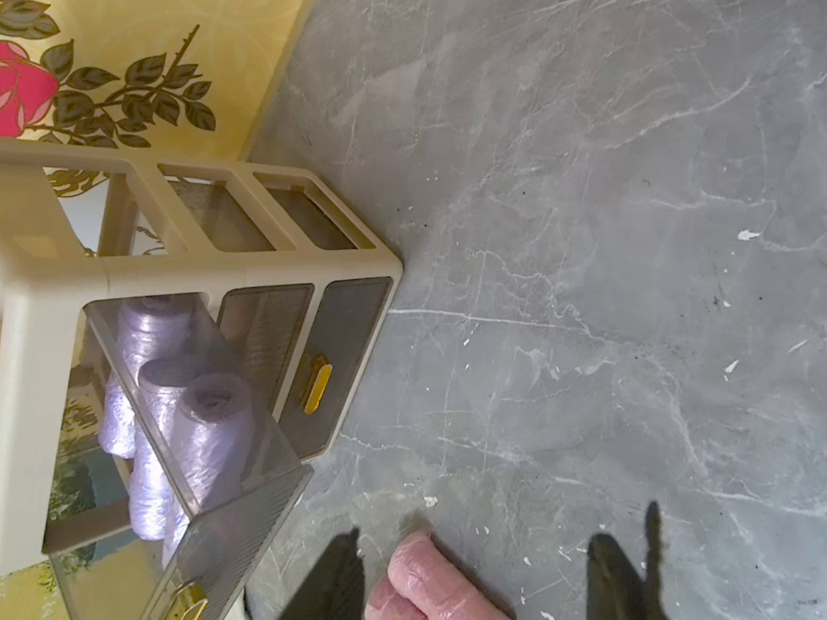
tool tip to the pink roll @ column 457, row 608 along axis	181mm
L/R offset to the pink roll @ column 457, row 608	5mm to the left
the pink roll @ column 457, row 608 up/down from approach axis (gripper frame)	299mm down
